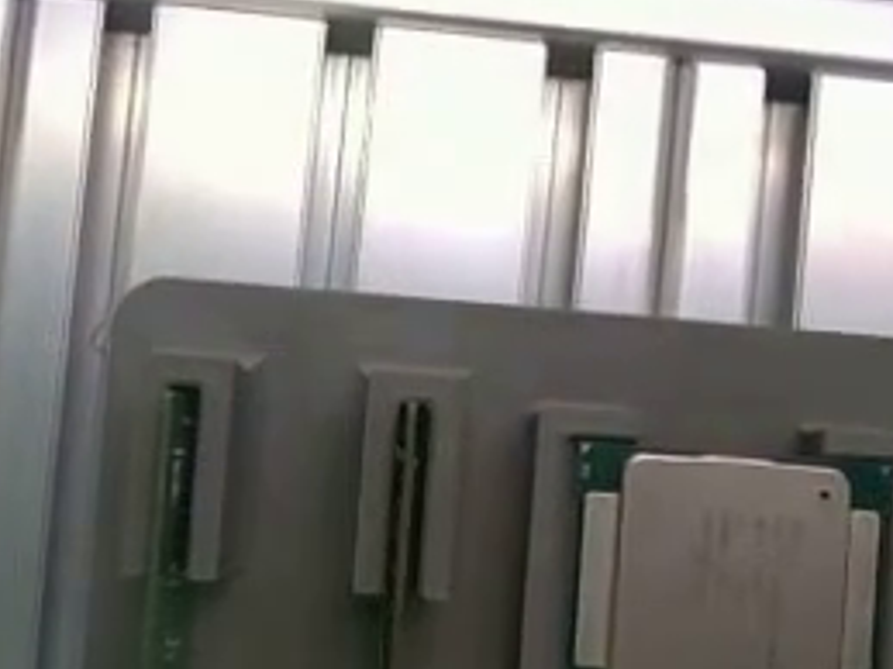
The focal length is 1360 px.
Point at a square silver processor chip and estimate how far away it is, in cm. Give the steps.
Pixel: (732, 543)
Edges: (614, 583), (841, 599)
Apparent size = √((841 − 614)² + (599 − 583)²) = 228 px
Actual size ≈ 3.7 cm
Distance from the camera = focal length × actual size ÷ apparent size = 1360 × 3.7 ÷ 228 = 22.1 cm
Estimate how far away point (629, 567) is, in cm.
22.1
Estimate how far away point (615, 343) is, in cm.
23.6
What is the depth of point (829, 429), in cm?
22.7
